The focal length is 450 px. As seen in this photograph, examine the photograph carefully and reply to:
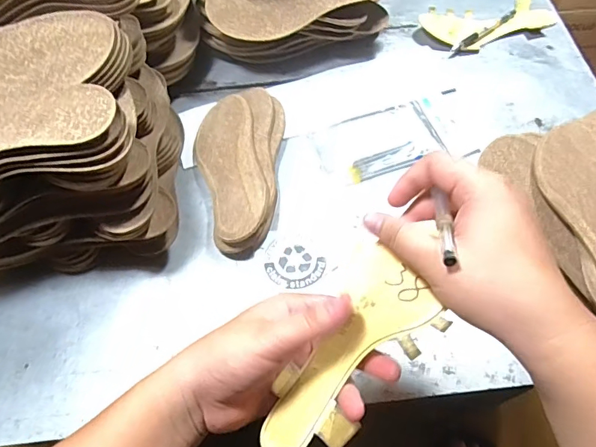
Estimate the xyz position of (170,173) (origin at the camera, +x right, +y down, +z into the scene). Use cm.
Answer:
(-15.0, -5.9, 54.2)

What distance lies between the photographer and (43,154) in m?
0.363

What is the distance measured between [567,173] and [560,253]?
3.09 inches

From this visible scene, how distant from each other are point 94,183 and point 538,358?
0.367 metres

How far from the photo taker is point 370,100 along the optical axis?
2.060 ft

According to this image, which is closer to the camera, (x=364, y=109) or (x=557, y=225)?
(x=557, y=225)

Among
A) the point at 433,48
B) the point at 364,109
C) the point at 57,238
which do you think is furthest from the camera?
the point at 433,48

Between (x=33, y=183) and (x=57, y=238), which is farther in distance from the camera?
(x=57, y=238)

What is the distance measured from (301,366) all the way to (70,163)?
24.9 cm

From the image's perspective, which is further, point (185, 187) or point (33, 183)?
point (185, 187)

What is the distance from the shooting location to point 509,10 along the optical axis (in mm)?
704

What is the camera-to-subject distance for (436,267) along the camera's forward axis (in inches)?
11.40

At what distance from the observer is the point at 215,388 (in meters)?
0.318

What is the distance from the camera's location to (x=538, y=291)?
26.1cm

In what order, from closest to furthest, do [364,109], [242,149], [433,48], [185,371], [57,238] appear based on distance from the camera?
[185,371] → [57,238] → [242,149] → [364,109] → [433,48]

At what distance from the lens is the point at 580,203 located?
1.361ft

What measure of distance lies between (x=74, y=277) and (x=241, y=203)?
0.208 meters

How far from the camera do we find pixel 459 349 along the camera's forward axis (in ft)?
1.486

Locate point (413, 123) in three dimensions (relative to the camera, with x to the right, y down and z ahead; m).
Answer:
(0.155, -0.133, 0.600)

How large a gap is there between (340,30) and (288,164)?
0.206 meters

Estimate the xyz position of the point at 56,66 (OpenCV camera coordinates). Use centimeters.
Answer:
(-22.0, -14.3, 42.4)

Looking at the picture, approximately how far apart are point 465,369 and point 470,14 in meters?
0.564

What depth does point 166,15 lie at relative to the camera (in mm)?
578
